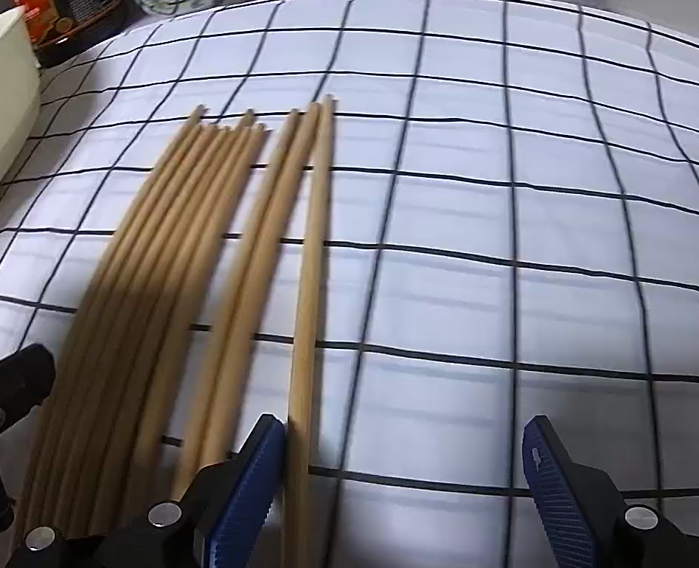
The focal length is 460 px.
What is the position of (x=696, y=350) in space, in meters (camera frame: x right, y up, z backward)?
(0.121, -0.021, -0.124)

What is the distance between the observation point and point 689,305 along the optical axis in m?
0.134

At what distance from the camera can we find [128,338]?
0.146 meters

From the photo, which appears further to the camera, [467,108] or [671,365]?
[467,108]

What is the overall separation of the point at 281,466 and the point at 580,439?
0.087 m

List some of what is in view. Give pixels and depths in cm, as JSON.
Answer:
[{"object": "checked cloth", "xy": [551, 187], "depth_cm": 17.0}]

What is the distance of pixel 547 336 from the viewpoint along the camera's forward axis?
136 mm

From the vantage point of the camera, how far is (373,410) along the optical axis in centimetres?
12.8

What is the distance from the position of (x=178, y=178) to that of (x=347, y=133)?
78 mm

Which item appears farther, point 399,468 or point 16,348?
point 16,348

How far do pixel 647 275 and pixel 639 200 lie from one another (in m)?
0.040

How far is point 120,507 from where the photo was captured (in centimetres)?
11.4

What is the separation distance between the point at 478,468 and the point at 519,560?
0.029 meters

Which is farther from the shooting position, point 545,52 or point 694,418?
point 545,52

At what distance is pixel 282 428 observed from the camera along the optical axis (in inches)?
4.60

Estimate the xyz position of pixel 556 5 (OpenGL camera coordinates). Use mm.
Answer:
(122, 179, -225)

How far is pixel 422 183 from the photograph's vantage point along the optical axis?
0.177m

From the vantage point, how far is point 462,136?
0.192 meters
